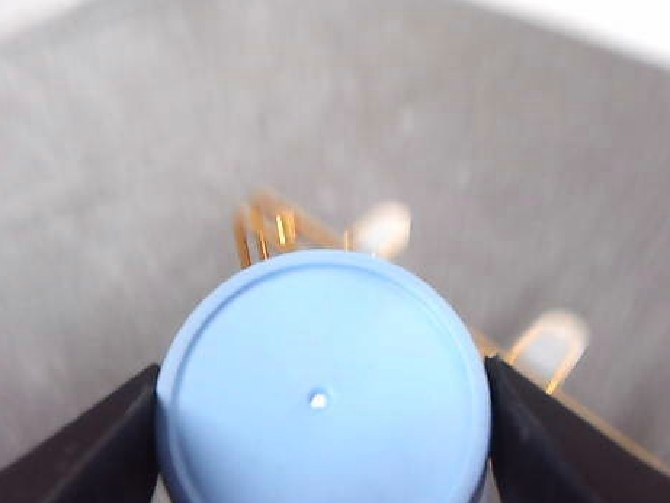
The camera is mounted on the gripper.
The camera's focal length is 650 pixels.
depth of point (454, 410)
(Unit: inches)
about 4.2 inches
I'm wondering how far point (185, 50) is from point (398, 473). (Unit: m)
about 0.605 metres
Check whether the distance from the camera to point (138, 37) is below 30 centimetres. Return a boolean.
false
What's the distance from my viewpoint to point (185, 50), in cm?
about 63.9 centimetres
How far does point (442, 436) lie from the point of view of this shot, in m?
about 0.105 metres
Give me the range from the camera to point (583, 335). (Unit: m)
about 0.401 metres
